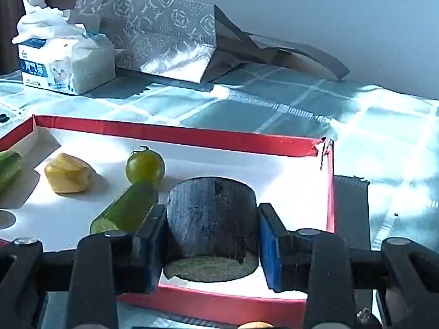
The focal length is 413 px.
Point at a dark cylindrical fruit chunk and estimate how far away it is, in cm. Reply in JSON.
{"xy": [212, 221], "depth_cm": 12.0}
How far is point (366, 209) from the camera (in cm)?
33.1
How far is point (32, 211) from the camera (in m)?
0.323
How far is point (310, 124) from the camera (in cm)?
48.6
